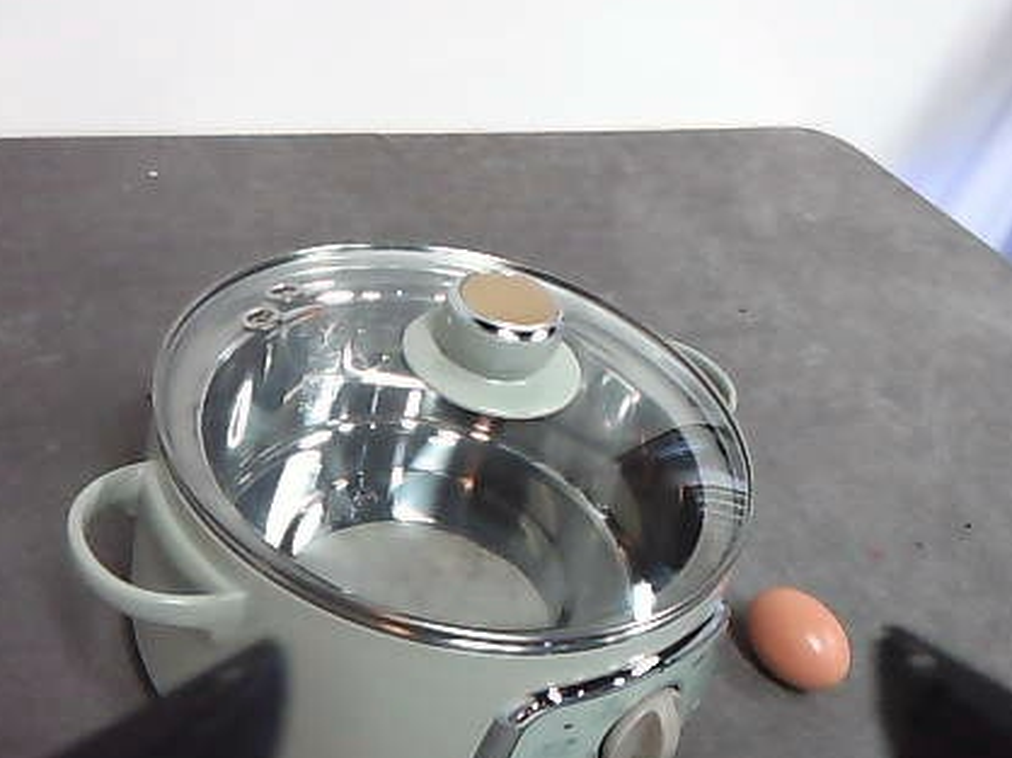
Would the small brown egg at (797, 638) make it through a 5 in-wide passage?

Yep.

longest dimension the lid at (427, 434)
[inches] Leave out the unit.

9

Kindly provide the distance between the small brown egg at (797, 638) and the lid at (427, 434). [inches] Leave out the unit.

8

